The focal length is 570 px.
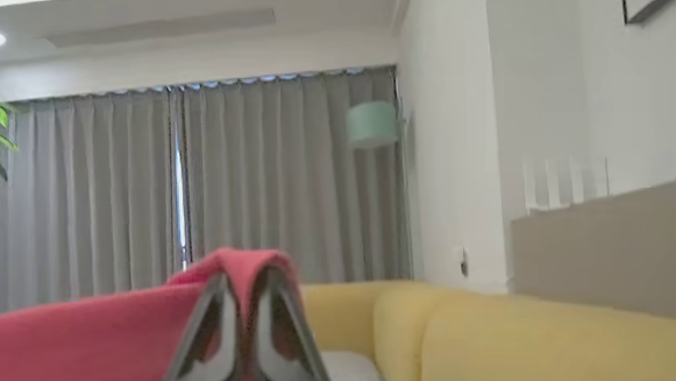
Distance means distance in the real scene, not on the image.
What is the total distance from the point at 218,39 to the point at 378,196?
148.9cm

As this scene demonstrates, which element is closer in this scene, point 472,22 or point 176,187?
point 472,22

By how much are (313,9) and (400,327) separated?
93.49 inches

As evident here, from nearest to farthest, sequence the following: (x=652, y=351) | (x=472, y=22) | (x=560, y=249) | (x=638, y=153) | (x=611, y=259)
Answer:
(x=652, y=351)
(x=611, y=259)
(x=560, y=249)
(x=638, y=153)
(x=472, y=22)

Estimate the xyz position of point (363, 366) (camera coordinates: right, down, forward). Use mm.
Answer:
(104, 724, 2352)

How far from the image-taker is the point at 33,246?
365.8 cm

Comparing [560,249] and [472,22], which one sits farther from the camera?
[472,22]

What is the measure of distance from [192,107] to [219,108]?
0.604 ft

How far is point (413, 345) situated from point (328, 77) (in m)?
2.548

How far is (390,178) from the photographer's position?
3.826 metres

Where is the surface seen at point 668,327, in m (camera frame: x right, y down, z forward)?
(0.399, 0.170, 0.753)

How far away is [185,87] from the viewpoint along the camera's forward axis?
3.856 metres

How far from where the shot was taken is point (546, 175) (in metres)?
1.835

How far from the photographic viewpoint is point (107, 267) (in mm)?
3663

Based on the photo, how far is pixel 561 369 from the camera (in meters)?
0.740

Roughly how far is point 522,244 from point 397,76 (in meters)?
2.346

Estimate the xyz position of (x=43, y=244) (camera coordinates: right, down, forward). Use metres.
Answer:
(-2.016, 0.357, 3.665)

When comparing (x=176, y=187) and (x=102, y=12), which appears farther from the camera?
(x=176, y=187)

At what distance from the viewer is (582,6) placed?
1936mm

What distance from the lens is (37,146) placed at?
377.2 cm

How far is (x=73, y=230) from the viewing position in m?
3.691

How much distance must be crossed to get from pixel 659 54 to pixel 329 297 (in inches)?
68.97

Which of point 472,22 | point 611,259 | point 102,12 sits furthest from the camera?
point 102,12
